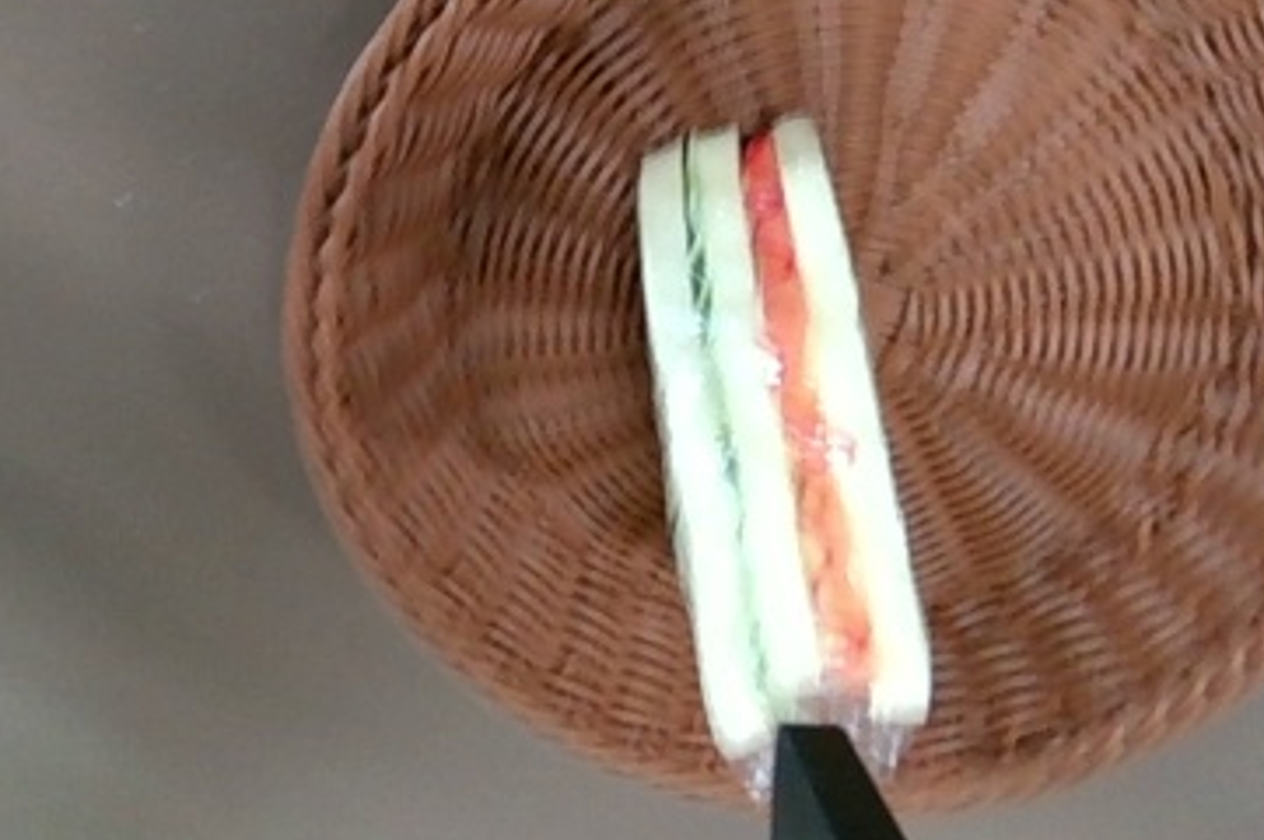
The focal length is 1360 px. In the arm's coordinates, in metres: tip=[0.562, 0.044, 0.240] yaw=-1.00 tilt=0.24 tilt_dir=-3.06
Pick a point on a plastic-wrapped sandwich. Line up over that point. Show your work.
Plastic-wrapped sandwich: at (775, 449)
Spot straight below the gripper: (528, 193)
Error right in the image ≈ 0.064 m
Error up in the image ≈ -0.040 m
Image right, in the arm's axes = (cos(yaw), sin(yaw)) = (cos(-1.00), sin(-1.00)) = (0.540, -0.841)
Image up, in the arm's axes = (-sin(yaw), cos(yaw)) = (0.841, 0.540)
Move = error right * image right + error up * image up = 0.064 * (0.540, -0.841) + (-0.040) * (0.841, 0.540) = (0.001, -0.075) m
New position = tip + move = (0.562, 0.044) + (0.001, -0.075) = (0.563, -0.031) m
Length of the move = sqrt(0.001^2 + (-0.075)^2) = 0.075 m
Lined up to begin with (within 0.02 m)? 0.075 >= 0.02, so no
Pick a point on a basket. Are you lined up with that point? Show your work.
Basket: at (1132, 96)
Spot straight below the gripper: (528, 193)
Error right in the image ≈ 0.157 m
Error up in the image ≈ 0.030 m
Image right, in the arm's axes = (cos(yaw), sin(yaw)) = (cos(-1.00), sin(-1.00)) = (0.540, -0.841)
Image up, in the arm's axes = (-sin(yaw), cos(yaw)) = (0.841, 0.540)
Move = error right * image right + error up * image up = 0.157 * (0.540, -0.841) + 0.030 * (0.841, 0.540) = (0.110, -0.116) m
New position = tip + move = (0.562, 0.044) + (0.110, -0.116) = (0.672, -0.072) m
Length of the move = sqrt(0.110^2 + (-0.116)^2) = 0.160 m
Lined up (within 0.02 m)? 0.160 >= 0.02, so no
